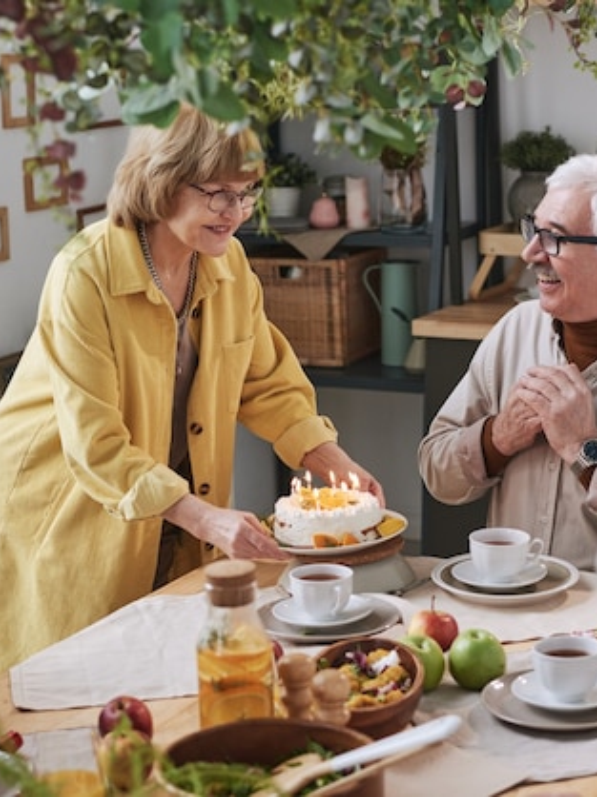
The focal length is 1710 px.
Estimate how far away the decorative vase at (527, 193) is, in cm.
482.4
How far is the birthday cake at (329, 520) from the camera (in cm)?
264.3
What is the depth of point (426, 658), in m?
2.281
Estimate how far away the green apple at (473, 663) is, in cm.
227.9
